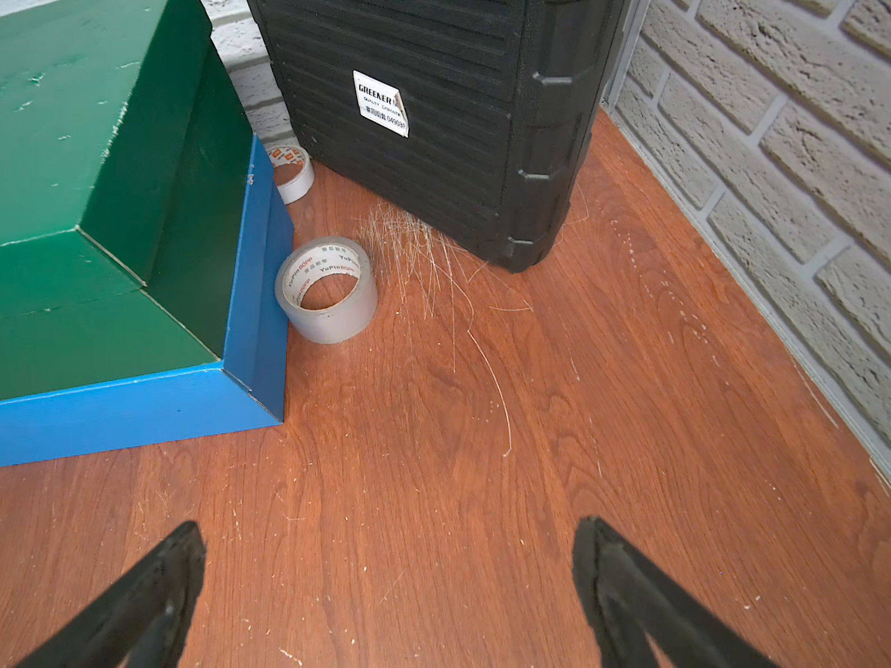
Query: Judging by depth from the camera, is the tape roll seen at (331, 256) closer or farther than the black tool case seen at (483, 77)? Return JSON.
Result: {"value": "farther"}
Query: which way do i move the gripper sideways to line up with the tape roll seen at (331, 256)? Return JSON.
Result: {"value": "left"}
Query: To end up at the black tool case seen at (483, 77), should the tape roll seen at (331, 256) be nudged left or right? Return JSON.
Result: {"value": "right"}
